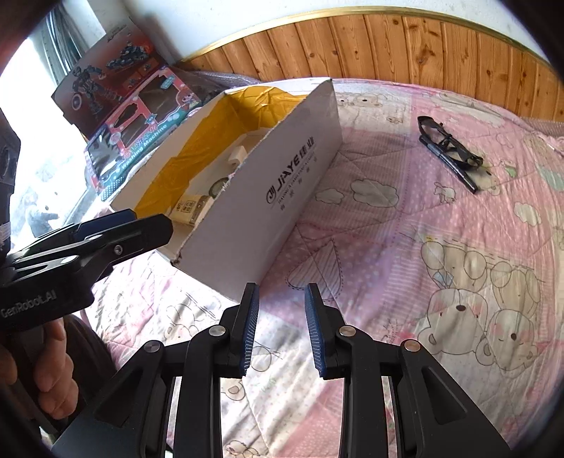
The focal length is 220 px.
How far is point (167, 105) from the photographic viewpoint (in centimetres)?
57.1

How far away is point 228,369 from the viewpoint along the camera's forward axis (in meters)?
0.065

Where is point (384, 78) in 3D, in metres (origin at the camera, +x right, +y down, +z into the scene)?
(0.270, -0.400, 0.403)

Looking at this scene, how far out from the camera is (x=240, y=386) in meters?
0.183

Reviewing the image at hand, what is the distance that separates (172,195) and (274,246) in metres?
0.225

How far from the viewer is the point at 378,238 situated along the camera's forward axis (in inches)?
8.95

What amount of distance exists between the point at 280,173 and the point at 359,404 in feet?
0.669

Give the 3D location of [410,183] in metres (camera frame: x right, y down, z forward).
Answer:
(0.179, -0.069, 0.252)

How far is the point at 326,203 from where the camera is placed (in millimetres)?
276

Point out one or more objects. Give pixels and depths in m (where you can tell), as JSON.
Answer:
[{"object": "black glasses", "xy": [448, 142]}, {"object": "black pen", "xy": [451, 165], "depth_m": 0.235}]

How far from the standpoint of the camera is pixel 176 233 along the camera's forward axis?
343mm

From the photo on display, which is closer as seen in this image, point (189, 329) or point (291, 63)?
point (189, 329)

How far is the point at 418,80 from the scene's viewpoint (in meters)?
0.355

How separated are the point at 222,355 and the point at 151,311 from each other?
0.275 meters

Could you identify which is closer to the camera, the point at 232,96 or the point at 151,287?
the point at 151,287

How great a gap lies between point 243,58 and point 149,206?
22.36 inches

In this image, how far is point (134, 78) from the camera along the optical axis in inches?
20.96
